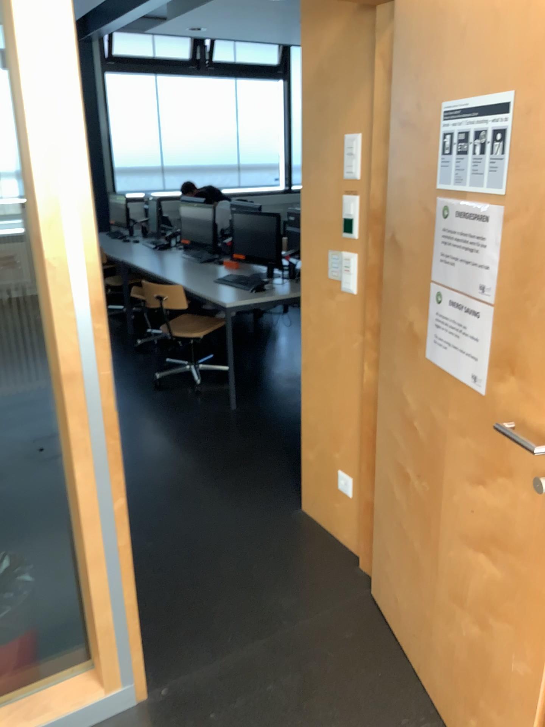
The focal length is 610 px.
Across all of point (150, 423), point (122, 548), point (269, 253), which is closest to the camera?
point (122, 548)

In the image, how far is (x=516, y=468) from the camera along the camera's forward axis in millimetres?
1270

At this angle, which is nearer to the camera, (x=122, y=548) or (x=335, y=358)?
(x=122, y=548)

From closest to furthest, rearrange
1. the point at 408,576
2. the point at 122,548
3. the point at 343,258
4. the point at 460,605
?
the point at 460,605 < the point at 122,548 < the point at 408,576 < the point at 343,258

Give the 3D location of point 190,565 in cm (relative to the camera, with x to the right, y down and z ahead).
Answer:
(-33, 85, 248)

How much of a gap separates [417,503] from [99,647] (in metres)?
1.01

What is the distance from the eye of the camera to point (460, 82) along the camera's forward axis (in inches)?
53.4

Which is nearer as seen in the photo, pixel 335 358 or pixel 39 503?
pixel 335 358

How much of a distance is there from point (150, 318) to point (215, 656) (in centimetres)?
277

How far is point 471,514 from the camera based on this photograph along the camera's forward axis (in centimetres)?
147

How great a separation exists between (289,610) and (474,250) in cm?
150

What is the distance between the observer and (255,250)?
462cm

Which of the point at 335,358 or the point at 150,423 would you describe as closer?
the point at 335,358

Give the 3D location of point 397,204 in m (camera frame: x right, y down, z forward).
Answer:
(0.36, -0.43, 1.75)

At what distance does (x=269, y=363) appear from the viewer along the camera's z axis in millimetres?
4797

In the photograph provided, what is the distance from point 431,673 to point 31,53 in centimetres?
191

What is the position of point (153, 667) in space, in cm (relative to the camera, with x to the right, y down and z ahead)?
(-38, 102, 199)

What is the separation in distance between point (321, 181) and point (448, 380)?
106 centimetres

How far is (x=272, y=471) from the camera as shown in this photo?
3230mm

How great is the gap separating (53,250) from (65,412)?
41cm

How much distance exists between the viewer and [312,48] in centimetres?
218

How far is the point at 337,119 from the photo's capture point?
2123 millimetres

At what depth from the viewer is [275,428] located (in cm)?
374
